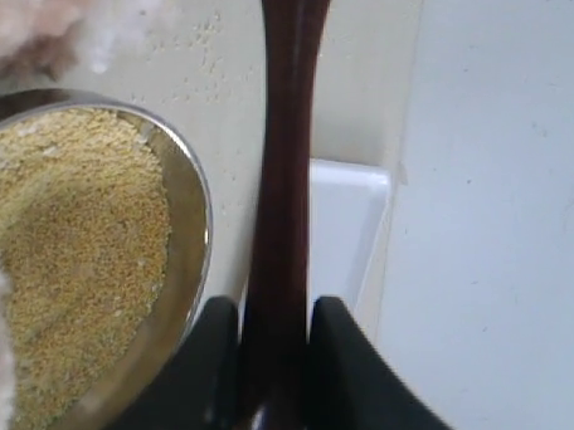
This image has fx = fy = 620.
The z-distance from the camera to the surface at (x=151, y=3) is 5.1 inches.
The scene depth at the wooden spoon seen at (x=286, y=154) is 4.1 inches.
The photo places the millet seen at (x=53, y=242) at a depth of 8.6 inches.
Between the surface at (x=190, y=226) and the surface at (x=444, y=30), the more distant from the lens is the surface at (x=444, y=30).
From where the picture was taken, the surface at (x=53, y=267) is about 8.7 inches away.
The photo places the surface at (x=210, y=228) at a depth of 9.5 inches.
In camera coordinates, the surface at (x=506, y=186) has a depth of 20.4 inches.
